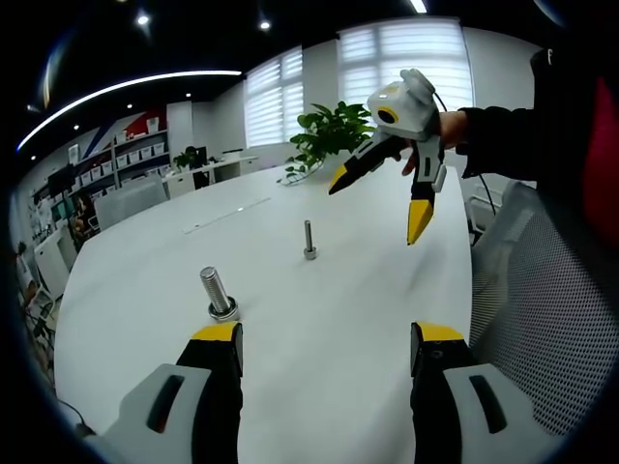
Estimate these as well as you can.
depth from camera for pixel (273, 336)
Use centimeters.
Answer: 18.9 cm
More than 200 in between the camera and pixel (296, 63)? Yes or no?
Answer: no
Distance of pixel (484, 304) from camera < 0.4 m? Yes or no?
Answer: yes
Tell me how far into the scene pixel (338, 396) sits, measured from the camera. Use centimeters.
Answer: 12.9 cm
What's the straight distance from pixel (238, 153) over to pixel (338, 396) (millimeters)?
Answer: 3945 mm
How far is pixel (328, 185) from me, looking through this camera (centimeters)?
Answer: 76.3 cm
